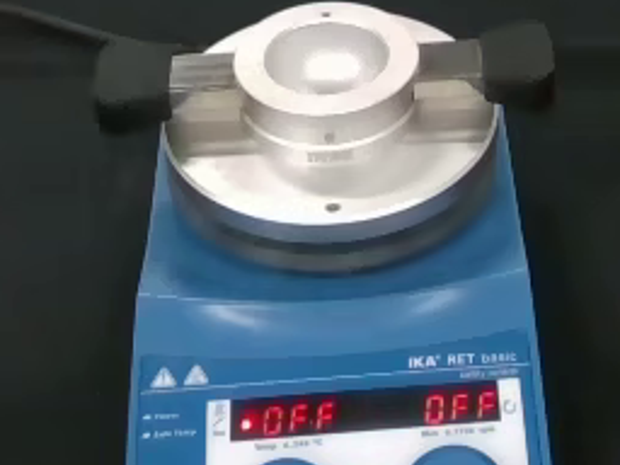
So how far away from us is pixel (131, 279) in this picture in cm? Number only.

69.6

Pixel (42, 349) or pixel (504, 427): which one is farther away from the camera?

pixel (42, 349)

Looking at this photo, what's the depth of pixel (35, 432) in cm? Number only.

63.7

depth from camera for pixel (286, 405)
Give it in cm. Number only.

57.7

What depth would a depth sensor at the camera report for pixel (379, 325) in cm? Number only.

59.0

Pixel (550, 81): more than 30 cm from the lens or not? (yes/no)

yes

